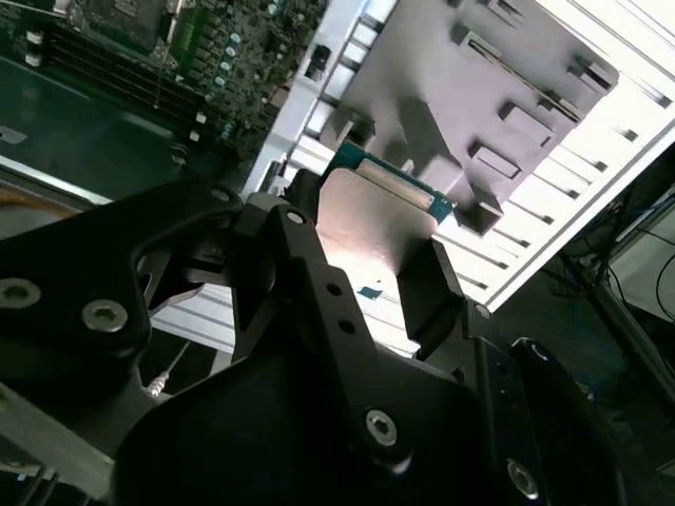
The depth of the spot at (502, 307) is 1.716 m.
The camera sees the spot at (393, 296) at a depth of 0.571 m.
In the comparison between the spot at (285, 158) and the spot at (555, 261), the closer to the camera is the spot at (285, 158).
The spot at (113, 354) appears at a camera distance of 0.061 m.
